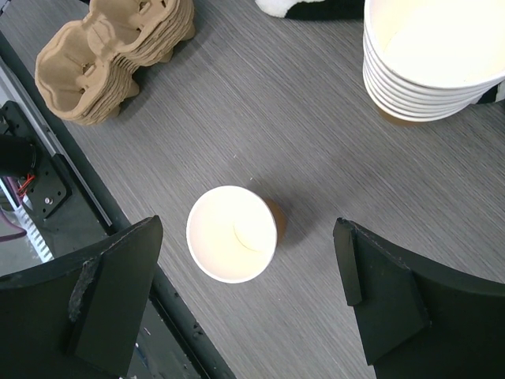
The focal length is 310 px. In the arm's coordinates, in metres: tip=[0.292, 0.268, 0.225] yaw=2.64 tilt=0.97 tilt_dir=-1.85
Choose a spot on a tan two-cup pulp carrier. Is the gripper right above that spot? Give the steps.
Tan two-cup pulp carrier: pixel (87, 65)
Where the gripper would land: (308, 215)
Offset right in the image ≈ -0.280 m
Offset up in the image ≈ 0.193 m
Image right, in the arm's axes = (cos(yaw), sin(yaw)) = (cos(2.64), sin(2.64)) = (-0.877, 0.481)
Image up, in the arm's axes = (-sin(yaw), cos(yaw)) = (-0.481, -0.877)
Move = offset right × image right + offset up × image up = -0.280 × (-0.877, 0.481) + 0.193 × (-0.481, -0.877) = (0.153, -0.304) m
New position = tip + move = (0.292, 0.268) + (0.153, -0.304) = (0.445, -0.036) m
Distance to move = √(0.153² + (-0.304)²) = 0.340 m
Lined up (within 0.02 m)? 0.340 ≥ 0.02, so no
